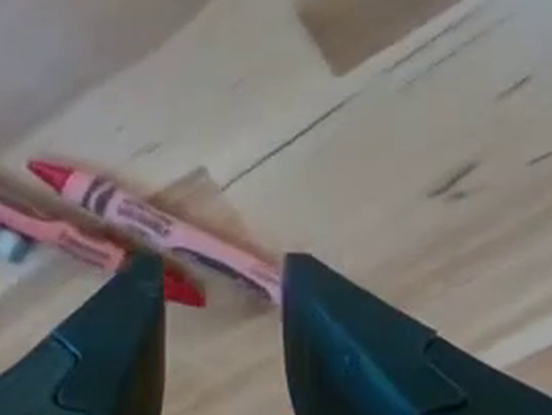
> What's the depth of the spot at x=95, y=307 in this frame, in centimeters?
The depth is 8.1cm.
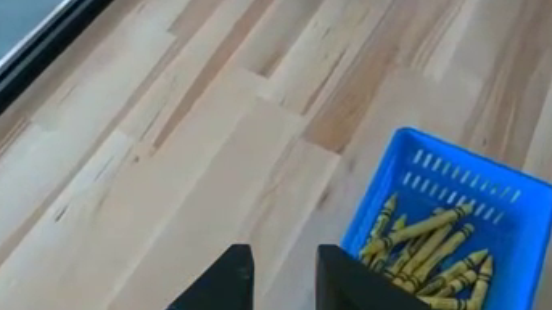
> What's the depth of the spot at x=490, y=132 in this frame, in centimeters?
The depth is 45.5cm.
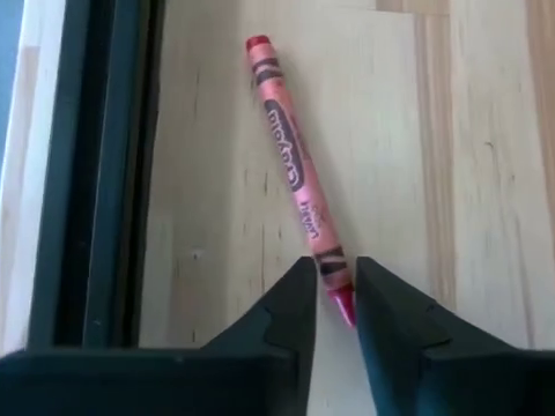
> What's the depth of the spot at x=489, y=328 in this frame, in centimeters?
The depth is 10.6cm.
